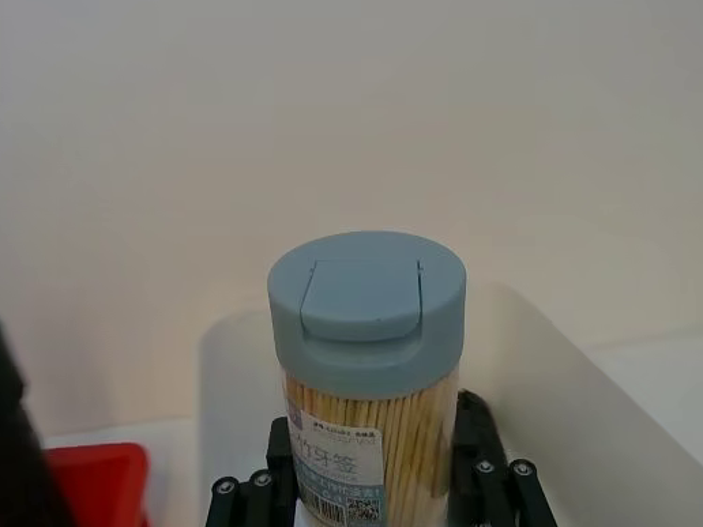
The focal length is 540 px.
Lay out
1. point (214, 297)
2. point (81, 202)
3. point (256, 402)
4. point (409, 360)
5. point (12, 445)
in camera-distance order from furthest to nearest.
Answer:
point (214, 297) > point (256, 402) > point (81, 202) > point (12, 445) > point (409, 360)

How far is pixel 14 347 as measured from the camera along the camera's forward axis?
1.195 feet

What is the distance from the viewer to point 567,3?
0.319m

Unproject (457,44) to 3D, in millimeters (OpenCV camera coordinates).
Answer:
(63, -132, 319)

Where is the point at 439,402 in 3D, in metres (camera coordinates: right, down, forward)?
(0.020, 0.031, 0.120)

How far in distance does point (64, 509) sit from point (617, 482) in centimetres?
27.3

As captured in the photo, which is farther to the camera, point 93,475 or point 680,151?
point 680,151

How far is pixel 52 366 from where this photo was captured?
0.377 m

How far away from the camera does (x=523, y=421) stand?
34.0 centimetres

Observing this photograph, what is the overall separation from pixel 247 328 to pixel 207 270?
2.28 inches

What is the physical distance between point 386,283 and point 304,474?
0.055 meters

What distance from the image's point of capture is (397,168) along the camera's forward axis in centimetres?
35.2

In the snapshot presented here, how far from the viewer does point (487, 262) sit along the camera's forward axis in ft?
1.321

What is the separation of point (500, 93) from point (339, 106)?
0.104 metres

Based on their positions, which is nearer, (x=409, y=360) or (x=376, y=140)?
(x=409, y=360)

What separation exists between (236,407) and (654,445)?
9.05 inches

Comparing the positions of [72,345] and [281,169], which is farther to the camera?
[72,345]

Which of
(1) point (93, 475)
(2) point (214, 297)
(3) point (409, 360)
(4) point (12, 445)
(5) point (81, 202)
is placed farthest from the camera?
(2) point (214, 297)

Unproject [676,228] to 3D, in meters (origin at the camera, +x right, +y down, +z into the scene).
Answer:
(0.257, -0.028, 0.419)

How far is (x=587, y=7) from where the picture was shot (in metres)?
0.322

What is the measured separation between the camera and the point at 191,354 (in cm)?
39.3

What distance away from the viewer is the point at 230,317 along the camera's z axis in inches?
12.73

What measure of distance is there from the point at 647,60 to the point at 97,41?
0.336 m
